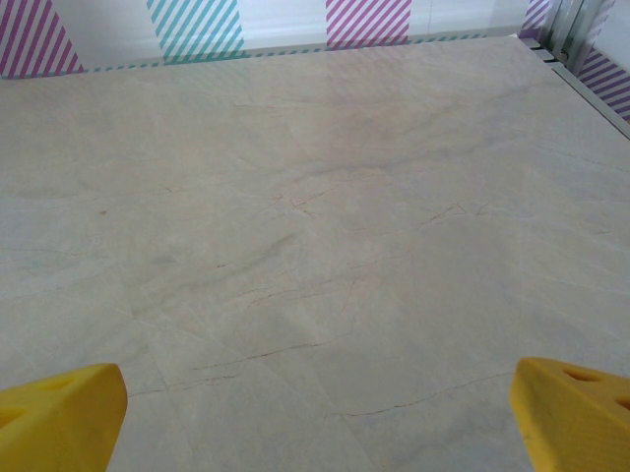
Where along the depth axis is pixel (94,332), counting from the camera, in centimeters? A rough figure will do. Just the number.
19
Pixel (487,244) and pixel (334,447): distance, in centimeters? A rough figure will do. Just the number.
13
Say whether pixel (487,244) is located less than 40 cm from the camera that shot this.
Yes
